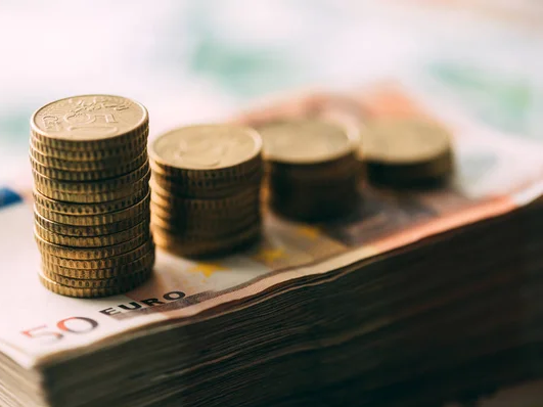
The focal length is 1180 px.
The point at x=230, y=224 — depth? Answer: About 26.7cm.
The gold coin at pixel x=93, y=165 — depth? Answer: About 23.7cm.
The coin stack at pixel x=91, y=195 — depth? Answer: About 24.0cm.
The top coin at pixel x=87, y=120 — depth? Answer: About 24.6cm.
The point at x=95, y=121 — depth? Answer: About 24.5cm.
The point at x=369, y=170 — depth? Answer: About 30.4cm.
